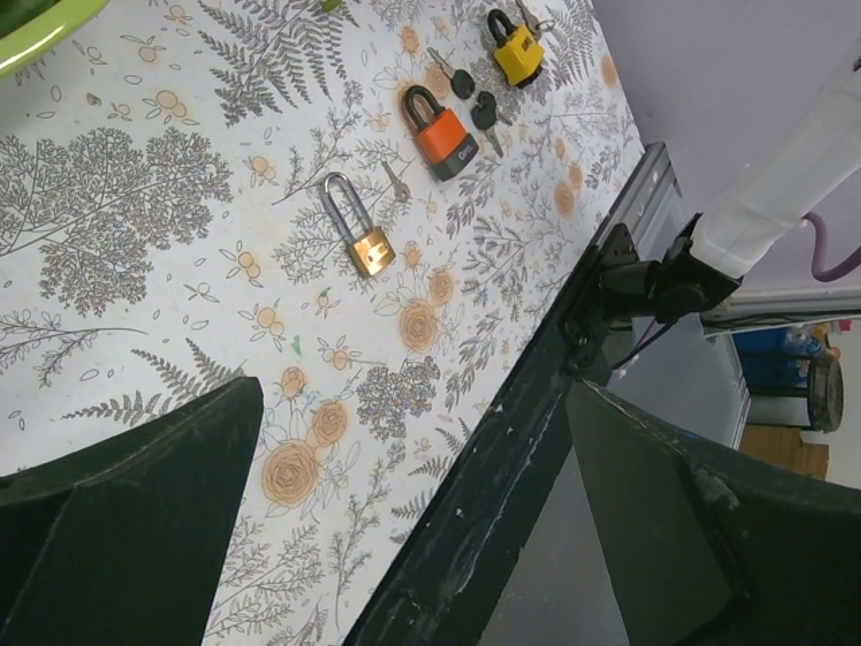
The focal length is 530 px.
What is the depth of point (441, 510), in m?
0.43
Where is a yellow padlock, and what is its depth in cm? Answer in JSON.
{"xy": [518, 54], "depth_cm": 47.5}
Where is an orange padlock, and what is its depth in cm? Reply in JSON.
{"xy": [444, 140], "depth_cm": 41.1}
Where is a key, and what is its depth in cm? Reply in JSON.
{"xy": [462, 81], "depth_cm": 45.1}
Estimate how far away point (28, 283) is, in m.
0.24
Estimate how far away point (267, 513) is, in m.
0.32
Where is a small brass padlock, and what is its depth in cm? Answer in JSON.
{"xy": [369, 249], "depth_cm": 36.8}
